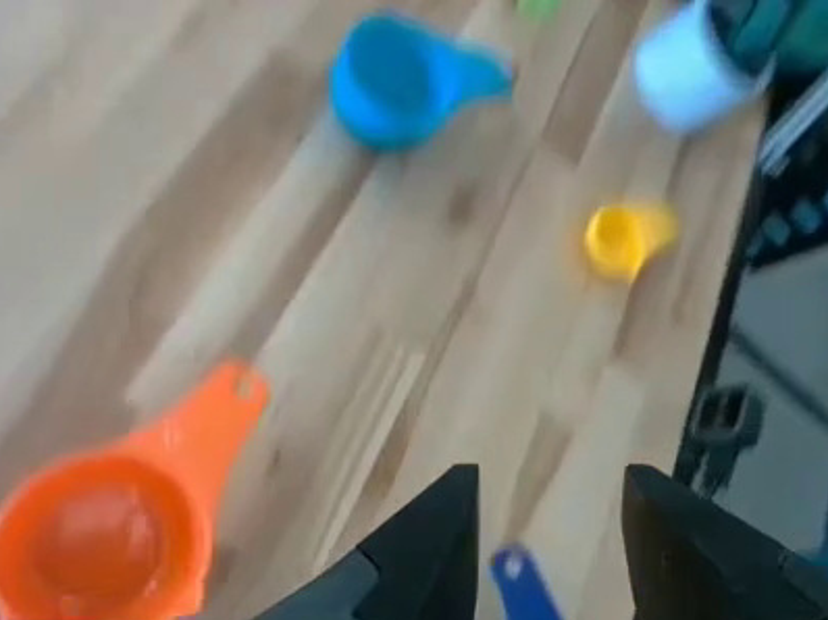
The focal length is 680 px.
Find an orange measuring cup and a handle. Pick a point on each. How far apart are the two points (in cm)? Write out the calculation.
Orange measuring cup: pixel (100, 537), depth ≈ 30.9 cm
Handle: pixel (192, 440), depth ≈ 30.0 cm
Difference in the image plane ≈ 6.6 cm
Depth difference = 30.9 - 30.0 = 0.9 cm
Straight-line distance = √(difference in the image plane² + depth difference²) = √(6.6² + 0.9²) = 6.7 cm
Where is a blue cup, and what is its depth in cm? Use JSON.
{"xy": [408, 75], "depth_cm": 43.0}
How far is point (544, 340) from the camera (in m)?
0.488
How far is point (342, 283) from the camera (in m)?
0.406
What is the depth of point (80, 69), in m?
0.343
